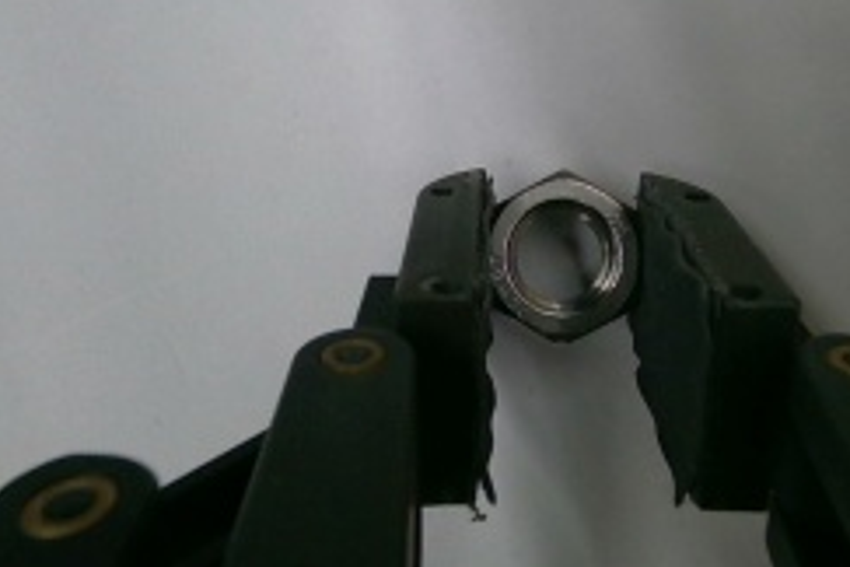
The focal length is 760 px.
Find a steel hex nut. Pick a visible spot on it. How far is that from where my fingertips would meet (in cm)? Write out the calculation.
Where the fingertips would meet: pixel (545, 222), depth ~ 11.2 cm
Steel hex nut: pixel (564, 257), depth ~ 9.5 cm
Forward = object depth - fingertip depth = 9.5 - 11.2 = -1.7 cm
Right of the fingertips ~ 0.1 cm
Down from the fingertips ~ 0.3 cm
Total distance = sqrt(forward**2 + right**2 + down**2) = sqrt((-1.7)**2 + 0.1**2 + 0.3**2) = 1.7 cm
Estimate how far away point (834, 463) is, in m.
0.058
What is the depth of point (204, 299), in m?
0.120
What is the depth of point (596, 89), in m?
0.118
